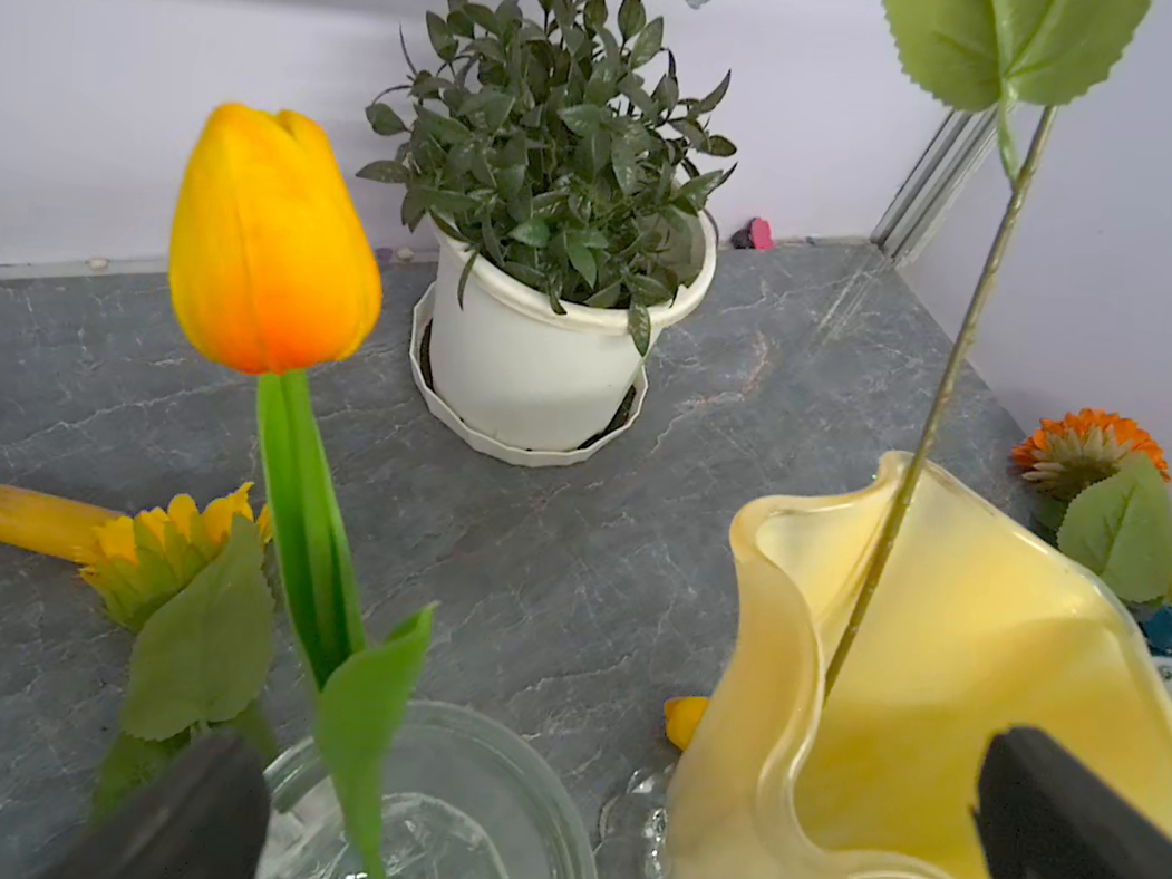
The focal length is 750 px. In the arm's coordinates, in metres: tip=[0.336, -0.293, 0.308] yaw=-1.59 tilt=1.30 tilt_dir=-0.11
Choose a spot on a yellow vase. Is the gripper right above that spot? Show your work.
Yellow vase: at (825, 861)
Spot straight below the gripper: below the picture
Error right in the picture ≈ 0.075 m
Error up in the picture ≈ 0.013 m
Picture right, in the arm's axes = (cos(yaw), sin(yaw)) = (cos(-1.59), sin(-1.59)) = (-0.019, -1.000)
Picture up, in the arm's axes = (-sin(yaw), cos(yaw)) = (1.000, -0.019)
Move = error right × picture right + error up × picture up = 0.075 × (-0.019, -1.000) + 0.013 × (1.000, -0.019) = (0.012, -0.075) m
Target = tip + move = (0.336, -0.293) + (0.012, -0.075) = (0.348, -0.368) m
Length of the move = √(0.012² + (-0.075)²) = 0.076 m
Lined up (within 0.02 m)? 0.076 ≥ 0.02, so no
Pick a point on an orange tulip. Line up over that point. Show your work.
Orange tulip: at (275, 285)
Spot straight below the gripper: below the picture
Error right in the picture ≈ -0.060 m
Error up in the picture ≈ 0.065 m
Picture right, in the arm's axes = (cos(yaw), sin(yaw)) = (cos(-1.59), sin(-1.59)) = (-0.019, -1.000)
Picture up, in the arm's axes = (-sin(yaw), cos(yaw)) = (1.000, -0.019)
Move = error right × picture right + error up × picture up = -0.060 × (-0.019, -1.000) + 0.065 × (1.000, -0.019) = (0.066, 0.059) m
Target = tip + move = (0.336, -0.293) + (0.066, 0.059) = (0.402, -0.234) m
Length of the move = √(0.066² + 0.059²) = 0.089 m
Lined up already (within 0.02 m)? 0.089 ≥ 0.02, so no
